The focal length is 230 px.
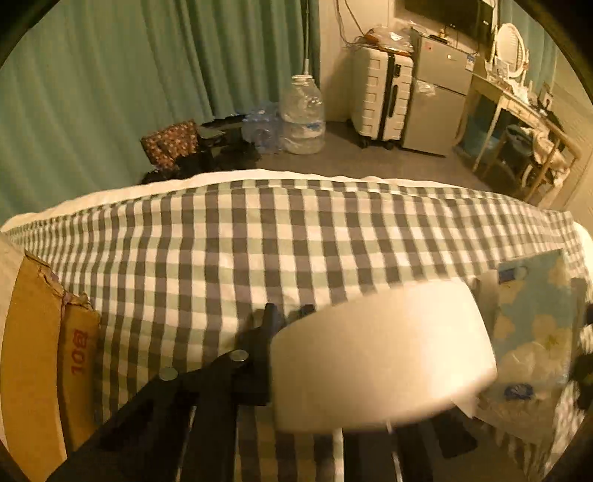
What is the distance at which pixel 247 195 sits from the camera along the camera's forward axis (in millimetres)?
142

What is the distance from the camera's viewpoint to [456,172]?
1179mm

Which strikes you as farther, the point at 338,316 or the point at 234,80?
the point at 234,80

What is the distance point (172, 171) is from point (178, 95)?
0.62m

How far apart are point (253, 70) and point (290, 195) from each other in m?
1.63

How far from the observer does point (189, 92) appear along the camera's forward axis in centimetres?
122.0

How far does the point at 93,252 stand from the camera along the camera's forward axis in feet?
0.41

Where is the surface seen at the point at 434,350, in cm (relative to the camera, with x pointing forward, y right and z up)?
(5.1, 4.0, -3.0)

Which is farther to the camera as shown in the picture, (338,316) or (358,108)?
(358,108)

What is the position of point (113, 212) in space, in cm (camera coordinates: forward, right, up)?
(13.9, -14.6, 2.5)

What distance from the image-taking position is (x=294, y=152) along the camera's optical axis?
1.21 meters

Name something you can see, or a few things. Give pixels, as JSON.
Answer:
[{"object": "cardboard box", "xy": [39, 356]}]

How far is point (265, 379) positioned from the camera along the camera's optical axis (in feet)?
0.22

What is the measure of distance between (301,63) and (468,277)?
1.64 m

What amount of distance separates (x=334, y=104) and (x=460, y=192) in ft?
5.17

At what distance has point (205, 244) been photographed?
12.5cm

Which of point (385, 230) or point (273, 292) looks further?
point (385, 230)

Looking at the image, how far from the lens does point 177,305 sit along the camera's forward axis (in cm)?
10.6
